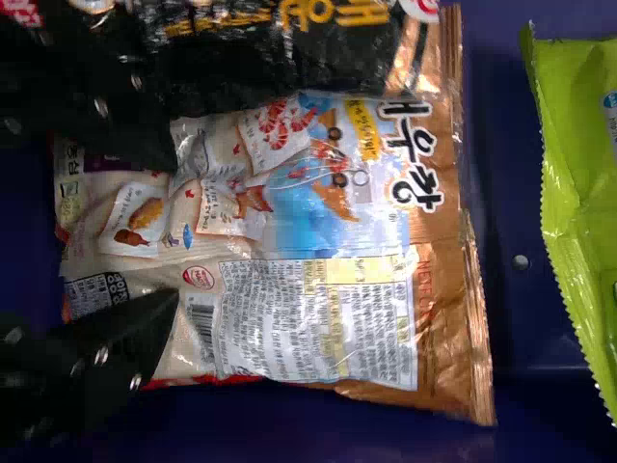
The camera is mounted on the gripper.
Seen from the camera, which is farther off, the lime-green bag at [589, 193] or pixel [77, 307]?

Pixel [77, 307].

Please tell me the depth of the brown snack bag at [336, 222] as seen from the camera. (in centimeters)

15.8 centimeters.

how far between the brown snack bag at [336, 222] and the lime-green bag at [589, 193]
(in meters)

0.100 meters.

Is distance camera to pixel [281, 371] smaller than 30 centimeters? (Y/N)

Y.

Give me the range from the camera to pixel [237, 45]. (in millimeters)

141 millimeters.

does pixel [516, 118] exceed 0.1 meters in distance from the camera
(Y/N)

Y.

